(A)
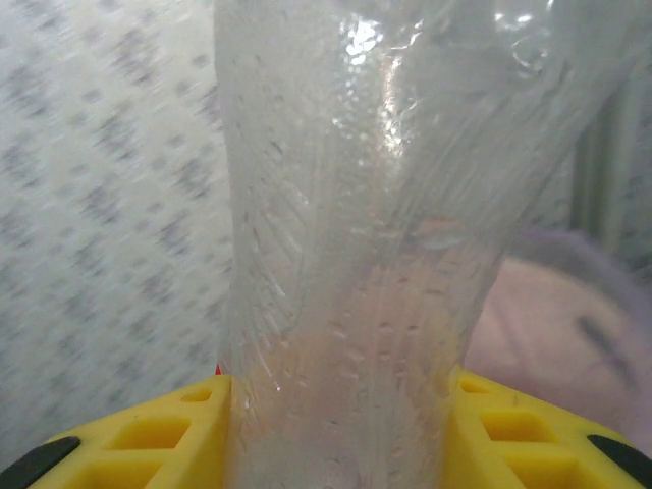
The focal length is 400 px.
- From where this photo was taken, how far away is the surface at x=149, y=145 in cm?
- 42.0 centimeters
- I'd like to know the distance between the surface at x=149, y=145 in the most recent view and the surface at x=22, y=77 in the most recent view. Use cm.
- 12.5 centimeters
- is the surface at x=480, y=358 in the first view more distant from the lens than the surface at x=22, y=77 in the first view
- yes
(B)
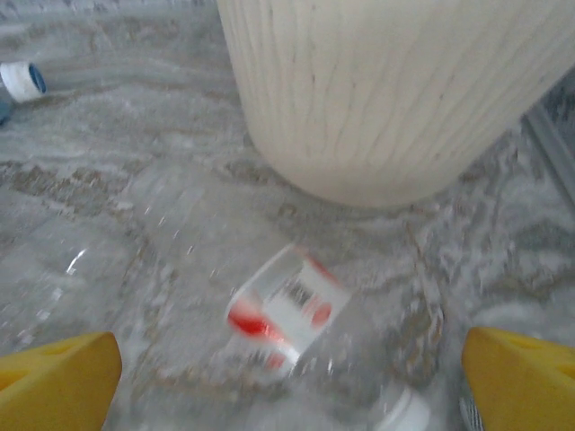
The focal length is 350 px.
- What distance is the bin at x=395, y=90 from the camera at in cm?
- 16.1 centimeters
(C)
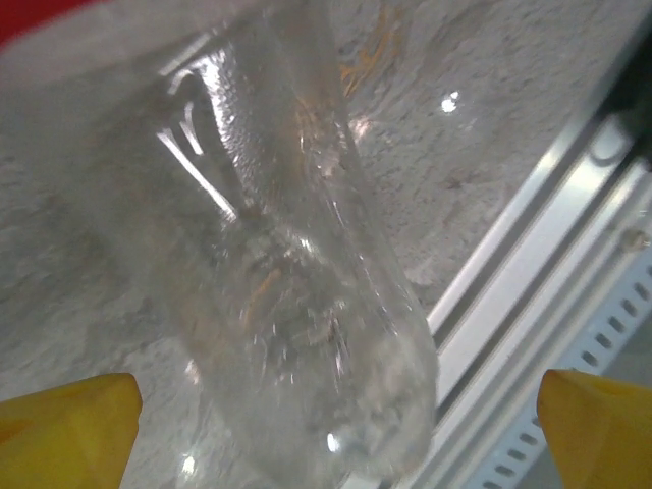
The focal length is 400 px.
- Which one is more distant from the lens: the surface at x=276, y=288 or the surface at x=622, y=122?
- the surface at x=622, y=122
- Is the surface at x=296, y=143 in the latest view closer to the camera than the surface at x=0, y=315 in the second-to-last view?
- yes
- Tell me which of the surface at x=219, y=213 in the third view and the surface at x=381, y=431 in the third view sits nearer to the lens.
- the surface at x=219, y=213 in the third view
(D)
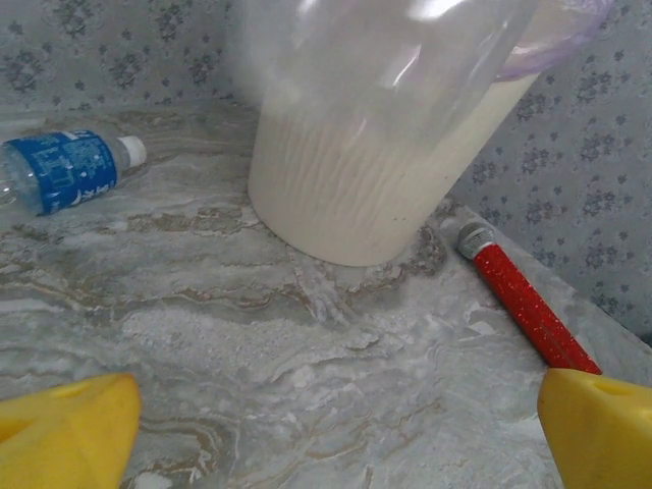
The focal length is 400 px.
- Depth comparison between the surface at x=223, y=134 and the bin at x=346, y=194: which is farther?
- the surface at x=223, y=134
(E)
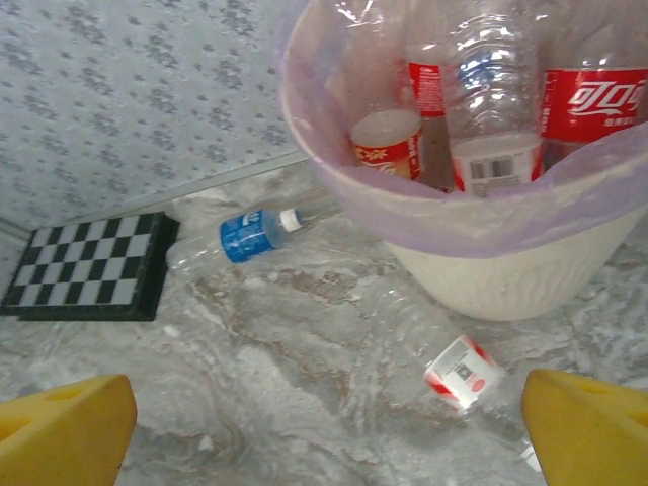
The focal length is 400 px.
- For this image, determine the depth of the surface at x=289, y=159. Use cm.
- 66.5 centimeters
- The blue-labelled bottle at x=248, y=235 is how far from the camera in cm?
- 54.8 centimeters
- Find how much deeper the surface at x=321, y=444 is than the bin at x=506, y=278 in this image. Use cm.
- 16.4 centimeters
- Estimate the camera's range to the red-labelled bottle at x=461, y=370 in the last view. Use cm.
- 36.8 centimeters
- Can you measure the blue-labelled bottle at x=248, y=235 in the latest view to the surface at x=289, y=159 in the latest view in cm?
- 18.0 centimeters
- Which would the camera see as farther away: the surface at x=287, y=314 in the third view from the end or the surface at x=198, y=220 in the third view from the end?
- the surface at x=287, y=314 in the third view from the end
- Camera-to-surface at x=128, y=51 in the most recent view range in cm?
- 50.4 centimeters
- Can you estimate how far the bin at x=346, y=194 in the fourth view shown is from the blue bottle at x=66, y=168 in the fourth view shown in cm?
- 24.4 centimeters
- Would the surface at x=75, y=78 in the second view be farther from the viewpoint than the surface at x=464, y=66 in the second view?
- yes
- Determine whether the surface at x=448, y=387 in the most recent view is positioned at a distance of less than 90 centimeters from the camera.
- yes
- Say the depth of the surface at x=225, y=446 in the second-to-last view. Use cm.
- 27.6 centimeters
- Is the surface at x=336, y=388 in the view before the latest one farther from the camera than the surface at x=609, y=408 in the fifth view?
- yes
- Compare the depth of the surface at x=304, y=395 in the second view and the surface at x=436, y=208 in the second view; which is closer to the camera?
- the surface at x=304, y=395 in the second view
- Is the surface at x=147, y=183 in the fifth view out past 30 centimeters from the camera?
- yes
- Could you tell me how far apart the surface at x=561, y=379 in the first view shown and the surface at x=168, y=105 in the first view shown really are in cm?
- 48.3 centimeters
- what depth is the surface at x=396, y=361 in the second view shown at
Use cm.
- 23.8 centimeters
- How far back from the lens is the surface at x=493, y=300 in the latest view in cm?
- 34.1 centimeters
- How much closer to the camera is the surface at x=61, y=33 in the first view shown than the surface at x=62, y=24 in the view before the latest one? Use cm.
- 8.2 centimeters
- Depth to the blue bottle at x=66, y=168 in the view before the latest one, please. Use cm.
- 33.8 centimeters
